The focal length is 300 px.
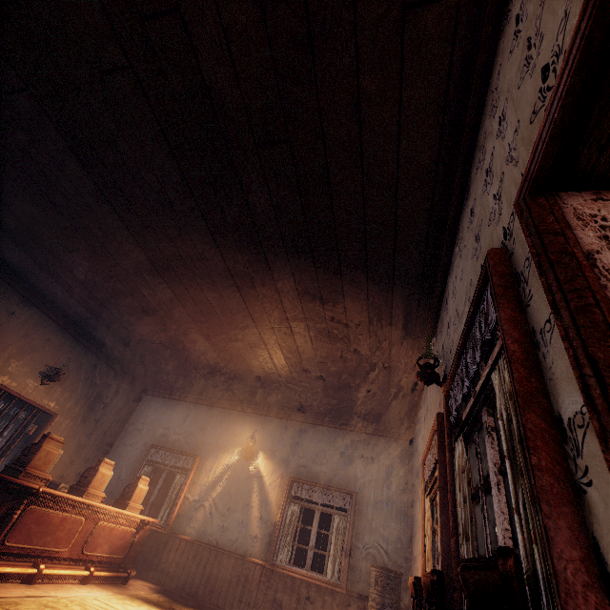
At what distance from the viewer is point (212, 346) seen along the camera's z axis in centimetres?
636

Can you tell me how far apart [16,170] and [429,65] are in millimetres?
4938

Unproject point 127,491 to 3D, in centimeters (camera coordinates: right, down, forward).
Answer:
(-346, 362, 593)

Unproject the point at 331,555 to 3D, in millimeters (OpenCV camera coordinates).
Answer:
(518, 4944, 6027)

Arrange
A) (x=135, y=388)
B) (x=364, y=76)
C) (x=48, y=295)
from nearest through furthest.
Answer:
(x=364, y=76) → (x=48, y=295) → (x=135, y=388)

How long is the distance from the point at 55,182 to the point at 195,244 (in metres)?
1.90

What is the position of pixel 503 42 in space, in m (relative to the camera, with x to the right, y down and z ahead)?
(1.16, -1.54, 1.79)

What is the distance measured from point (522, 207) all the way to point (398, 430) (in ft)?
23.6

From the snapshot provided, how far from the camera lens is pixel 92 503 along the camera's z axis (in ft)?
15.6

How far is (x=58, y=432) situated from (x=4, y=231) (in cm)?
471

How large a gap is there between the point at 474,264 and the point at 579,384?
1.65 meters

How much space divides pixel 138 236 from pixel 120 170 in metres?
1.02

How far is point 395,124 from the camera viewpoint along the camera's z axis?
2543mm

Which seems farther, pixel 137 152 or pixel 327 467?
pixel 327 467

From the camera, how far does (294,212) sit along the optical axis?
11.2 ft

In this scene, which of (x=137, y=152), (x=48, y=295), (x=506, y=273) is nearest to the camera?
(x=506, y=273)

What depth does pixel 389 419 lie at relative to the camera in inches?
276

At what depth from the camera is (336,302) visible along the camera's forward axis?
4.39m

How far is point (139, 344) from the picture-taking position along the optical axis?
717 centimetres

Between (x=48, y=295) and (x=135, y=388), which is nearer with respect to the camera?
(x=48, y=295)

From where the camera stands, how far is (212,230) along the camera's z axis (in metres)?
3.92

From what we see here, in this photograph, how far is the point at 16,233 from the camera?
498 cm

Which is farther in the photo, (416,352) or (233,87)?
(416,352)
